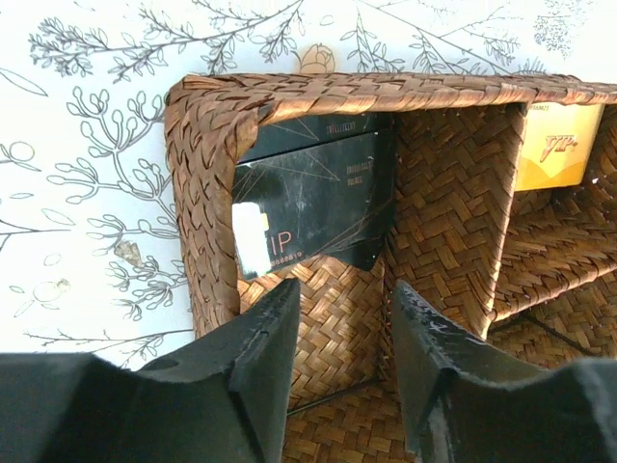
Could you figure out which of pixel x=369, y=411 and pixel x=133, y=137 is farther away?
Measured from the camera, the farther of pixel x=369, y=411 and pixel x=133, y=137 is pixel x=369, y=411.
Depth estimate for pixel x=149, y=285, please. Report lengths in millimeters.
From the viewpoint of this photo, pixel x=149, y=285 is 188 mm away.
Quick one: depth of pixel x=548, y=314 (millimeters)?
Pixel x=548, y=314 has a depth from the camera of 305 mm.
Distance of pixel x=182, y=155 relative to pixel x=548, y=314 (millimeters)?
The distance from pixel x=548, y=314 to pixel x=182, y=155 is 293 mm.
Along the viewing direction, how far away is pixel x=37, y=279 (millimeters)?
From the look of it, pixel x=37, y=279 is 169 mm from the camera.
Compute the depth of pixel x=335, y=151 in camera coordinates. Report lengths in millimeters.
Seen from the camera, pixel x=335, y=151 lies at a depth of 185 mm.
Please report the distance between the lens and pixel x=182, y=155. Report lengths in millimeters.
The distance between the camera and pixel x=182, y=155 comes out to 148 mm.
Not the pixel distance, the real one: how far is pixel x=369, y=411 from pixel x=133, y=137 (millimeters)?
distance from pixel x=369, y=411 to pixel x=133, y=137 is roughly 197 mm
